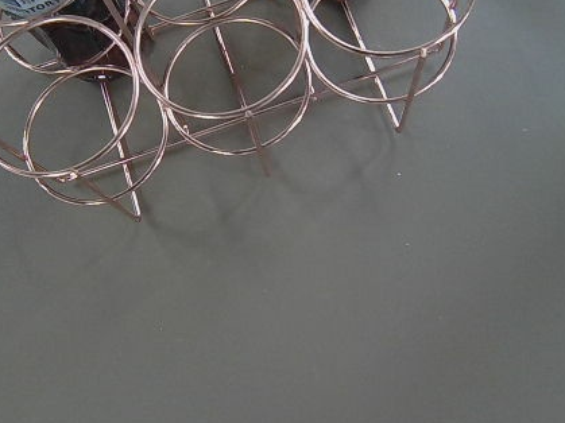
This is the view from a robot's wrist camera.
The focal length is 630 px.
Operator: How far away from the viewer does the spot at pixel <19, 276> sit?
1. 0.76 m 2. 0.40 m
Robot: 2.
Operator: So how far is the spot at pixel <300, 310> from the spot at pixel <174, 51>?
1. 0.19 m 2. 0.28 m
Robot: 1.
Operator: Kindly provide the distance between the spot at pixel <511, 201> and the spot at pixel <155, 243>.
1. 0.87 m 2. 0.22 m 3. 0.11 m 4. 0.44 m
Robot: 2.
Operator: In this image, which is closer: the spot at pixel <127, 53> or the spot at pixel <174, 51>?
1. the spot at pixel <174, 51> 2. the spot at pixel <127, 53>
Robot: 2.
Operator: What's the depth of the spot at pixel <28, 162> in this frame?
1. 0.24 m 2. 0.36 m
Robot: 2.
